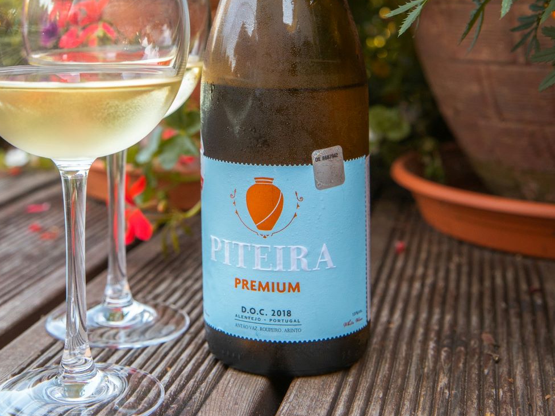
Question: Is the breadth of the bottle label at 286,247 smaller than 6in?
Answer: Yes

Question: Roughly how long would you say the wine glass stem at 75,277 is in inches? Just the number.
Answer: 3.7

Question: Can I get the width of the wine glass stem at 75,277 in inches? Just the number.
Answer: 0.3

